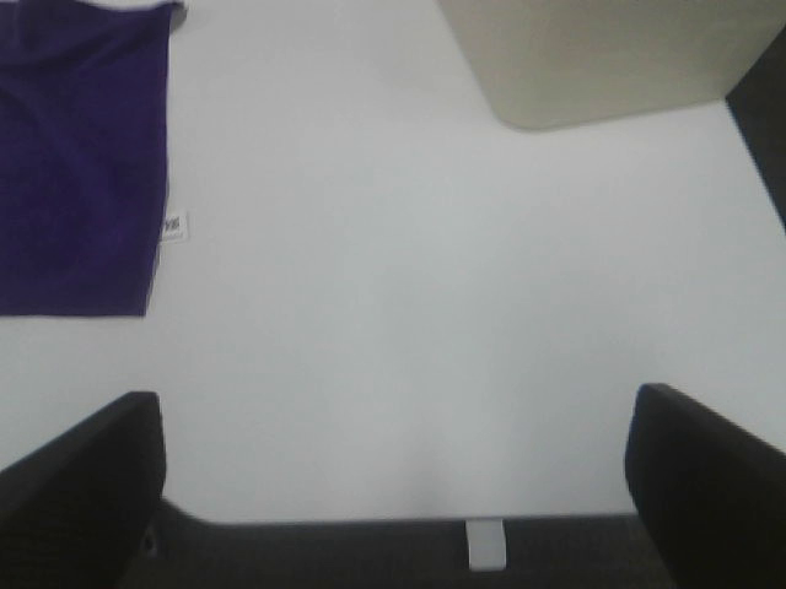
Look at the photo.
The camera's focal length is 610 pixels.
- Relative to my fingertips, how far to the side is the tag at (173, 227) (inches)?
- Roughly 5.7 inches left for the tag at (173, 227).
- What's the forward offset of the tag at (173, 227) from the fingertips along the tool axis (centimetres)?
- 31.2 centimetres.
